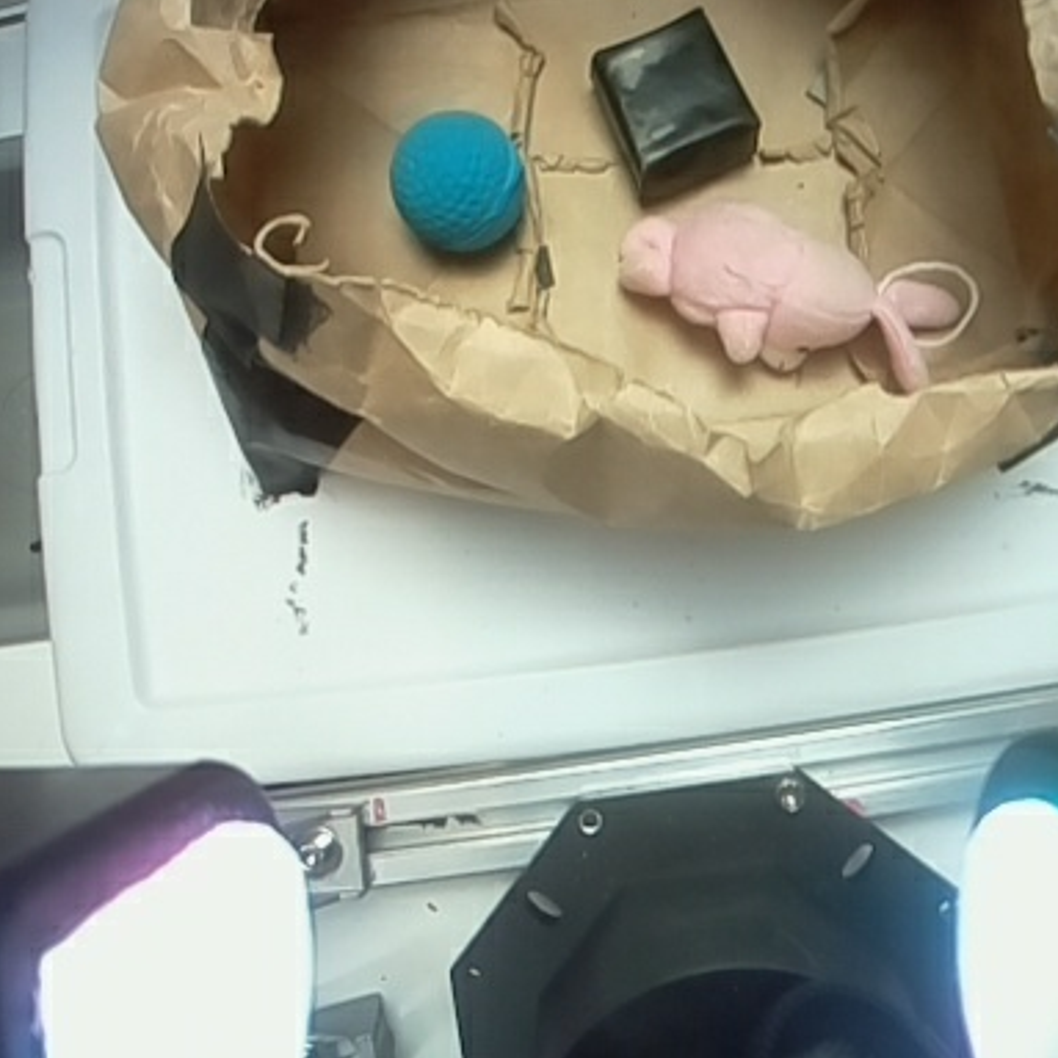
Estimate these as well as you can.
> Say the depth of the box. (Unit: centimeters) Use a full sentence.
Measured from the camera, the box is 29.2 centimeters away.
> Tell me how far into the scene the ball sits, measured from the camera. (Unit: centimeters) Use a full sentence.
From the look of it, the ball is 28.2 centimeters from the camera.
> open gripper how much for the ball, in centimeters? Use a full sentence.
The ball has a width of 4.2 centimeters.
> How far does the rabbit lie from the point of view of this shot, in centimeters? Use a full sentence.
Along the camera's viewing axis, the rabbit is 28.7 centimeters out.
